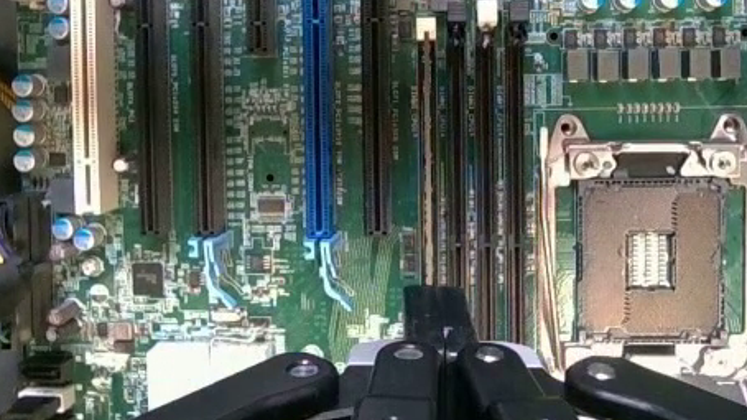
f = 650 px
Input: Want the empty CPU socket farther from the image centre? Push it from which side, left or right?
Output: left
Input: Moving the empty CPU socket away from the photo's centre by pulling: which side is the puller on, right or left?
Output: right
